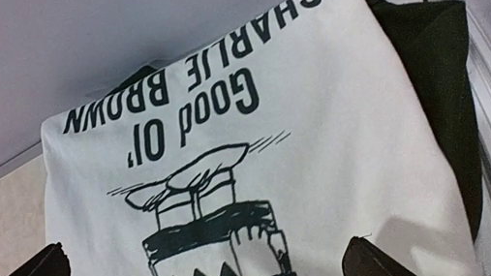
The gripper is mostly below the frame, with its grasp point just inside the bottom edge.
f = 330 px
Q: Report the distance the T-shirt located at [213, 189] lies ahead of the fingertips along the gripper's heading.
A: 7cm
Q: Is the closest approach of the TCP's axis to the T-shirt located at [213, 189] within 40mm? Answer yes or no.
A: yes
